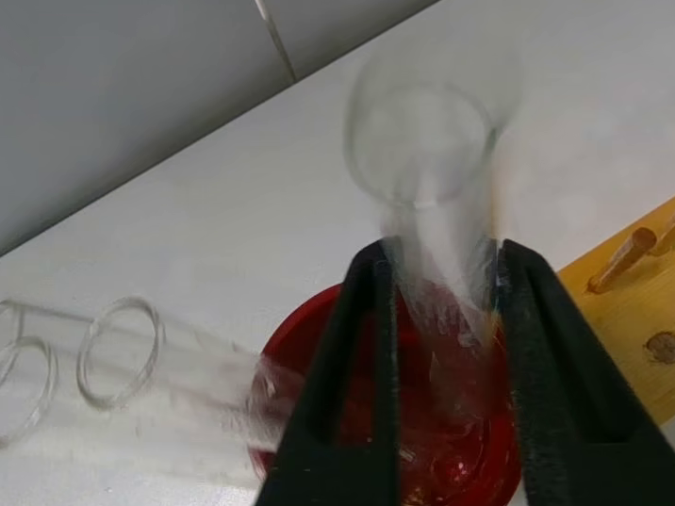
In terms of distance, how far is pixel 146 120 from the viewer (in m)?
0.302

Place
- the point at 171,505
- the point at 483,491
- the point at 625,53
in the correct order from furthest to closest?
the point at 625,53 → the point at 171,505 → the point at 483,491

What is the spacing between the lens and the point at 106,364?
0.946ft

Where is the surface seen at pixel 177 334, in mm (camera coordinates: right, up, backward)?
(-73, -38, -287)

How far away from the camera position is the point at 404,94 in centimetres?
30.7

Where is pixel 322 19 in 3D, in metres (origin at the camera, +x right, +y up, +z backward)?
(-0.006, 0.115, -0.305)

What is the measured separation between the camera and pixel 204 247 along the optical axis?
29.9 centimetres

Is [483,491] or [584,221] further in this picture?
[584,221]

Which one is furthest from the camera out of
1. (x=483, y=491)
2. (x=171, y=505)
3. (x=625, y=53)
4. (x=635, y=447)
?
(x=625, y=53)

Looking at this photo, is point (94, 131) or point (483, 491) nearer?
point (483, 491)

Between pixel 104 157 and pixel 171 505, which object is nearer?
pixel 171 505

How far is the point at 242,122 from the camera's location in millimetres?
318

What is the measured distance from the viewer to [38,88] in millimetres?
260

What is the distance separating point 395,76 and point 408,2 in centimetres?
4.5

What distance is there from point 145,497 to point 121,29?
195 millimetres

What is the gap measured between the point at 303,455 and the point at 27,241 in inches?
11.43

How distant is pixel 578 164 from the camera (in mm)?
276

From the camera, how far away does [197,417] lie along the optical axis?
27.2cm

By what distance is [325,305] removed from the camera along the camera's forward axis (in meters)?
0.183

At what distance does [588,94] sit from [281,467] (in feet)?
0.873

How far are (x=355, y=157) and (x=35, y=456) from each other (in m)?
0.200

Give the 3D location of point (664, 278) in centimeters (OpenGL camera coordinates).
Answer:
(9.5, -0.7, -16.8)

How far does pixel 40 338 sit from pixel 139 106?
0.388 feet
